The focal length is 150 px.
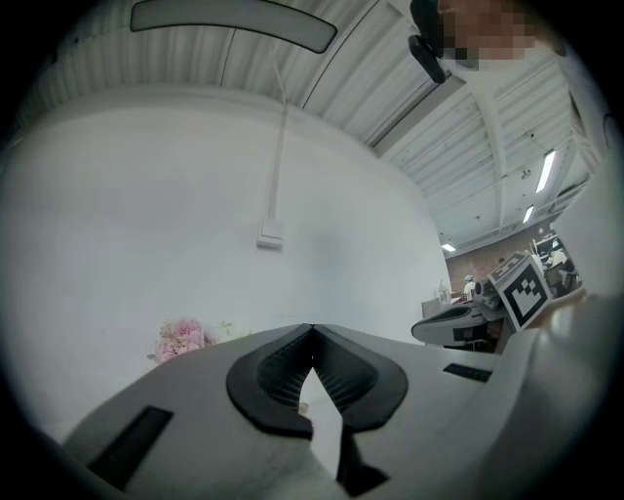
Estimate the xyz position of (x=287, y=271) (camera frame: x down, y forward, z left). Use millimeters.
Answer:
(75, 497, 90)

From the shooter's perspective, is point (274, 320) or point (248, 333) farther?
point (274, 320)

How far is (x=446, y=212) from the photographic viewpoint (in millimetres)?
2560

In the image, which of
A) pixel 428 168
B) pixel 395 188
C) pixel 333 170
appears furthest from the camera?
pixel 428 168

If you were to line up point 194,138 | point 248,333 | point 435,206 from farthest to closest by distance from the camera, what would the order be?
point 435,206
point 194,138
point 248,333

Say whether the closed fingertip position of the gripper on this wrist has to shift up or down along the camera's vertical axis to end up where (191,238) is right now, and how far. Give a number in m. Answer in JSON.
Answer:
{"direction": "up", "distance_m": 0.089}

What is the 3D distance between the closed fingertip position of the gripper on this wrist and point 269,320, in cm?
37.6

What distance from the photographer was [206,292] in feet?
1.174

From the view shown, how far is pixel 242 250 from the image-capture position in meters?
0.447

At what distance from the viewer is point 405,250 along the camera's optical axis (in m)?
0.961

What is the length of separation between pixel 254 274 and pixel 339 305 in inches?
13.34

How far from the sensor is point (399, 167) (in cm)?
165.4

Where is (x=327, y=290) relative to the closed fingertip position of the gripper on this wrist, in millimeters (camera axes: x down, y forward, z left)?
(101, 439, -45)

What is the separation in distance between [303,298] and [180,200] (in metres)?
0.547

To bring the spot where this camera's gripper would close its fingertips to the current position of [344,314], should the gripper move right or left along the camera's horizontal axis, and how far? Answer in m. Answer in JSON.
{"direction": "right", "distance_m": 0.117}

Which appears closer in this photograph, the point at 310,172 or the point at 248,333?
the point at 248,333

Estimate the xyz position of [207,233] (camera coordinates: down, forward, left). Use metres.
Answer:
(-0.052, 0.407, 0.336)

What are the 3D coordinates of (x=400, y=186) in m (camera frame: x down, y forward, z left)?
(-0.707, 1.406, -0.955)

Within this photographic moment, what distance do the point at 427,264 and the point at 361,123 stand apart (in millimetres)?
1491

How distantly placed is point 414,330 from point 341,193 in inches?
29.77

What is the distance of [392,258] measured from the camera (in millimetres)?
844

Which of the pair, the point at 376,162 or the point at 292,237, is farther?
the point at 376,162

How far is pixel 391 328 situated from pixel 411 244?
0.721 m

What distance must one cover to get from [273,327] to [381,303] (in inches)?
20.96

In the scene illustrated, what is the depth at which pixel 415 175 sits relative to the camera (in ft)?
5.733

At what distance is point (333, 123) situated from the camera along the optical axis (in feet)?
3.834

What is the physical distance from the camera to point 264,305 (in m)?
0.427
